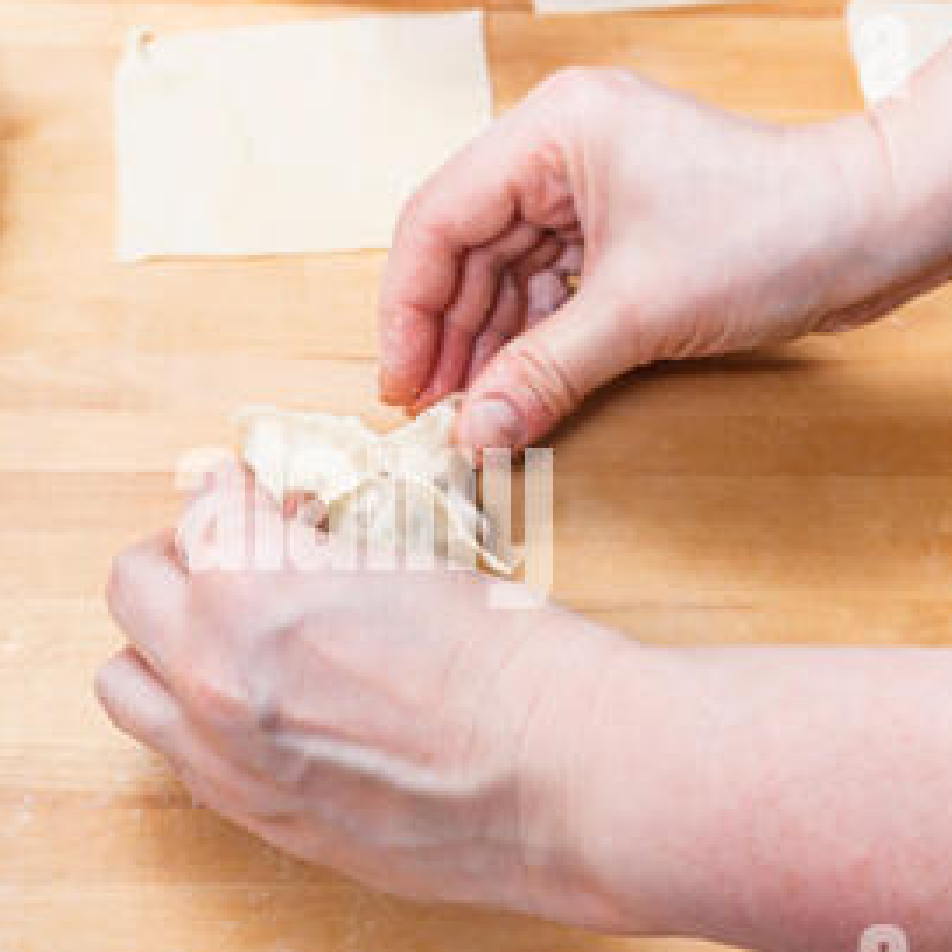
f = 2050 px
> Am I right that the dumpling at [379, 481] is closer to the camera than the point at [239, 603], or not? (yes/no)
No
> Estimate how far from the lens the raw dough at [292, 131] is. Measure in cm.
Somewhere near 46.6 centimeters.
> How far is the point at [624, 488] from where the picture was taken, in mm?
436 millimeters.
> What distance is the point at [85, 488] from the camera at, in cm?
42.9 centimeters.
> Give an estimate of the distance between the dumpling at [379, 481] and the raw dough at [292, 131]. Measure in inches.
About 3.9 inches apart.
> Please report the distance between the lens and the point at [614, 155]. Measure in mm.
Maybe 406 millimeters.
